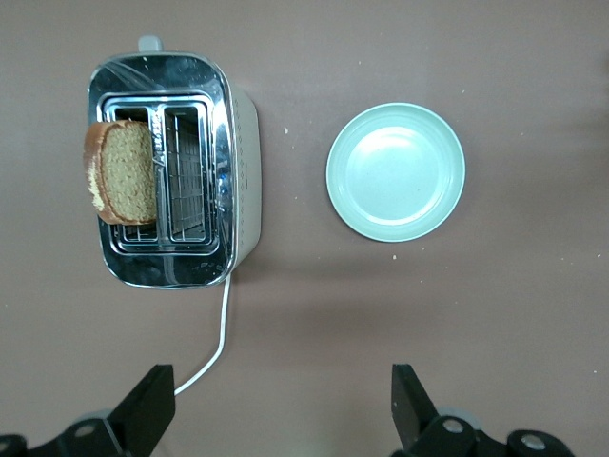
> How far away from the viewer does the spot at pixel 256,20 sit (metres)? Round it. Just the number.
0.53
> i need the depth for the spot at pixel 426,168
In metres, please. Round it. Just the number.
0.54
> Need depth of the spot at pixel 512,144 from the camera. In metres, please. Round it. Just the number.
0.54
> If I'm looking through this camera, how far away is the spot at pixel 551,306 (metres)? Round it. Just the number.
0.58
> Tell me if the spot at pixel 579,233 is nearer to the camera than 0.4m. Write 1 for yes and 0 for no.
0
